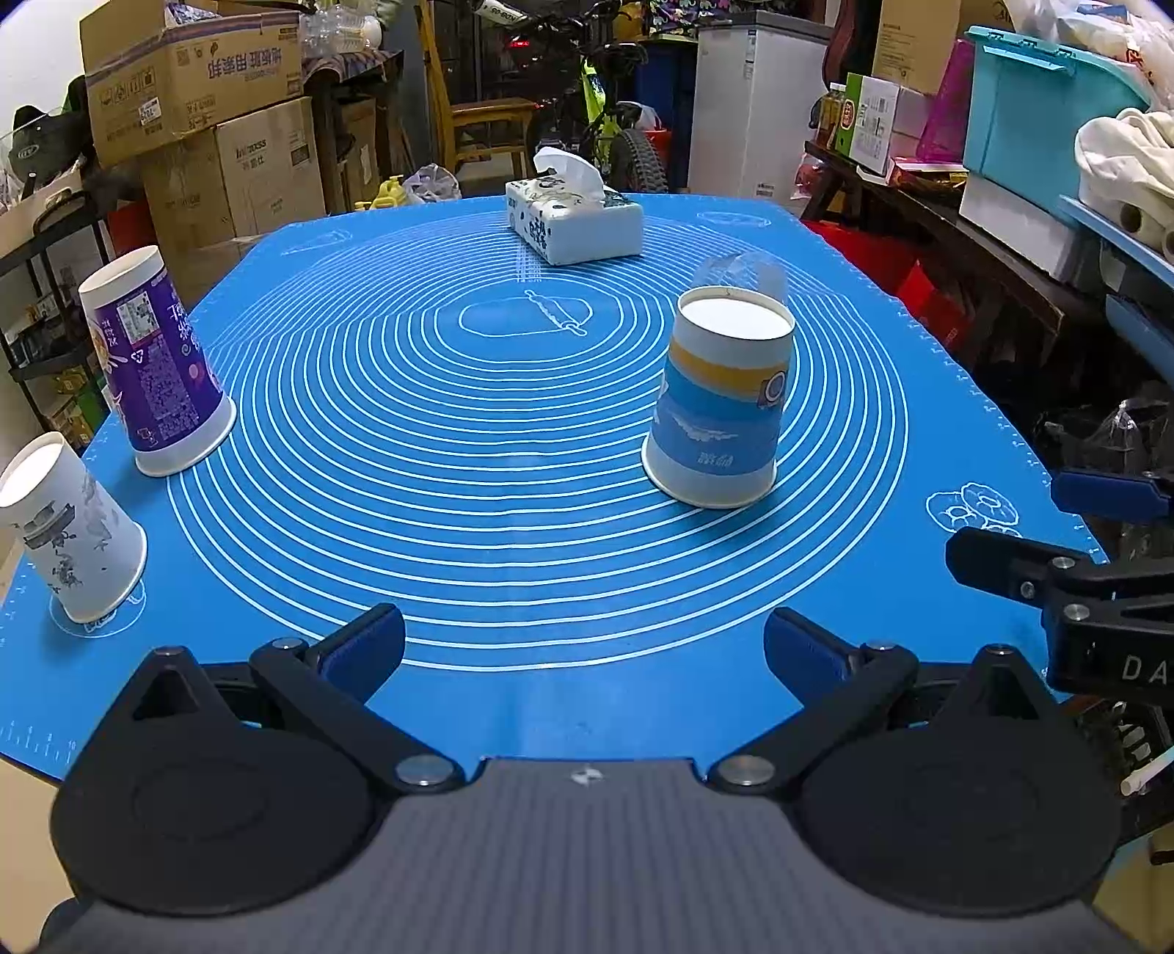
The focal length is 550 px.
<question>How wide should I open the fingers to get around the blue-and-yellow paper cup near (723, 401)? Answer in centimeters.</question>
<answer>Around 5.4 centimeters.</answer>
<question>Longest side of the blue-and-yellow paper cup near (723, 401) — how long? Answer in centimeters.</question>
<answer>Around 10.2 centimeters.</answer>
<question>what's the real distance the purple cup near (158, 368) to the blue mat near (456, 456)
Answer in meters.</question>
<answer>Around 0.181 meters.</answer>
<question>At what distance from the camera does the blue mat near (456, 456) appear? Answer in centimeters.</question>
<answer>Around 27.4 centimeters.</answer>
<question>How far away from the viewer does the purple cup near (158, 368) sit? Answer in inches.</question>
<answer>Around 9.0 inches.</answer>
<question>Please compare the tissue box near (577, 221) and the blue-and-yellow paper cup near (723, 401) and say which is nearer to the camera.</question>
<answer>The blue-and-yellow paper cup.</answer>
